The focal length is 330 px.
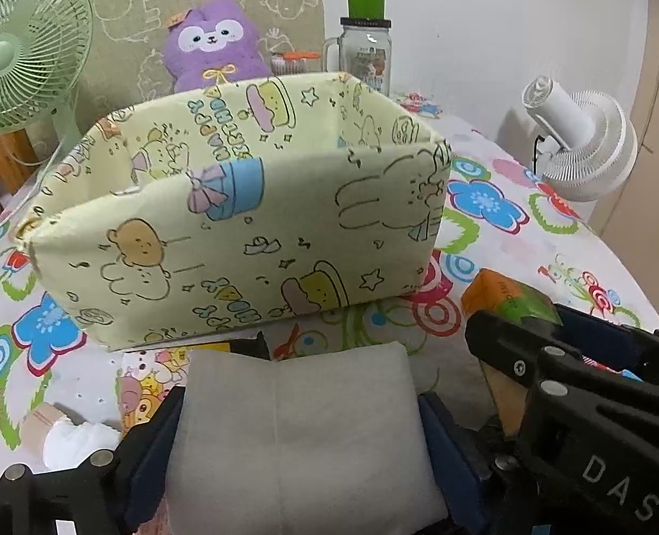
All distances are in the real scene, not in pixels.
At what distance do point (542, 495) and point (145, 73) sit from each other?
0.640 metres

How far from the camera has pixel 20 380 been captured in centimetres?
14.2

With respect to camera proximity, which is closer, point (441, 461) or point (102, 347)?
point (441, 461)

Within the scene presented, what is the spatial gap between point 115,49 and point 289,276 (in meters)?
0.539

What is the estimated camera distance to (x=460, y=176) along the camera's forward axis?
0.311m

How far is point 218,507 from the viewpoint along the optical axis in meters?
0.072

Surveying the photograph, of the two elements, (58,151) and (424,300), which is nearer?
(424,300)

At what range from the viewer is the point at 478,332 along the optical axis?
120 millimetres

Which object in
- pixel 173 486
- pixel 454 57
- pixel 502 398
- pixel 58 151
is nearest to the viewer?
pixel 173 486

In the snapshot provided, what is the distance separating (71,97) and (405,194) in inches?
18.47

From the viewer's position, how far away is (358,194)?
0.429 ft

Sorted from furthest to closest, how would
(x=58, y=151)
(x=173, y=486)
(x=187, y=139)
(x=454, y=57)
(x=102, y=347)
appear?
(x=454, y=57) → (x=58, y=151) → (x=187, y=139) → (x=102, y=347) → (x=173, y=486)

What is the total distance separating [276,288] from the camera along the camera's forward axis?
0.157m

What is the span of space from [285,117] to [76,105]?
0.465m

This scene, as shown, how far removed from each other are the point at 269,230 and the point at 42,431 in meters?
0.159

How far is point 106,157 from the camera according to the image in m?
0.188

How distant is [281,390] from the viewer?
105 mm

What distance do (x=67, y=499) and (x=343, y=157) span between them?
0.136 m

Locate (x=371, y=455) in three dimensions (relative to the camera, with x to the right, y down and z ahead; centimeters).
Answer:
(1.4, 5.6, 8.8)

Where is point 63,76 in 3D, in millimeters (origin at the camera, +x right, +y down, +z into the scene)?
(-293, -234, 240)

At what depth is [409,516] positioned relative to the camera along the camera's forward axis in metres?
0.076

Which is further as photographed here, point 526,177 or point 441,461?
point 526,177

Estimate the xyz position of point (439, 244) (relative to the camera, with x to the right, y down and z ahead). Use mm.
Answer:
(80, -18, 234)
